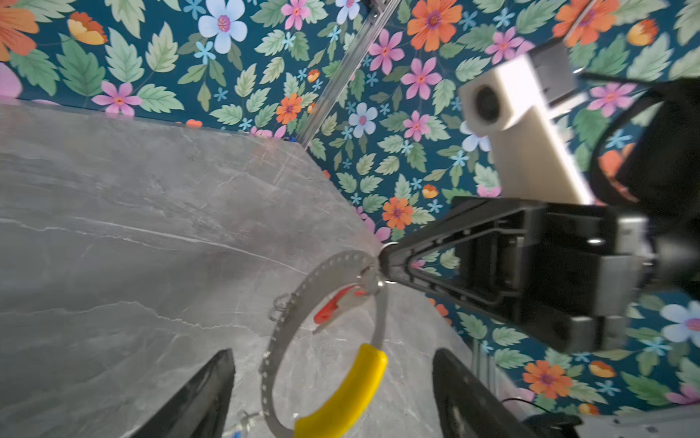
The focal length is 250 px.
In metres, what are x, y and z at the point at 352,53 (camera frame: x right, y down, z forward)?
(0.004, -0.421, 0.688)

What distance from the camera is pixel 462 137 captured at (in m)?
0.619

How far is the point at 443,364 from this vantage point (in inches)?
3.48

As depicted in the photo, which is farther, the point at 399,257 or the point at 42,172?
the point at 42,172

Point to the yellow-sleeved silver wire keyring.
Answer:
[350, 386]

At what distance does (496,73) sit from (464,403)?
143 mm

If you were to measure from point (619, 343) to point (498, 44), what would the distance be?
0.631 meters

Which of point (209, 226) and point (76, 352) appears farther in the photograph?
point (209, 226)

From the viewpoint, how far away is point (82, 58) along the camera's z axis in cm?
32.6

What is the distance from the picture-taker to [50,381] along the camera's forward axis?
6.83 inches

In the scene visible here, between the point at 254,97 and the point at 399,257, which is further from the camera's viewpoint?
the point at 254,97

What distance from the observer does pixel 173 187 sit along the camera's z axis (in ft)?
1.167

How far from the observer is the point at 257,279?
35.1 cm

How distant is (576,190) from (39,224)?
17.02 inches

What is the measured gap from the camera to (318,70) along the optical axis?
662 millimetres

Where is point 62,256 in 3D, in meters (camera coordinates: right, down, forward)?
(-0.276, 0.033, 0.223)

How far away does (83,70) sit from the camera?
13.19 inches

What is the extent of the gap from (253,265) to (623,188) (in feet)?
1.241
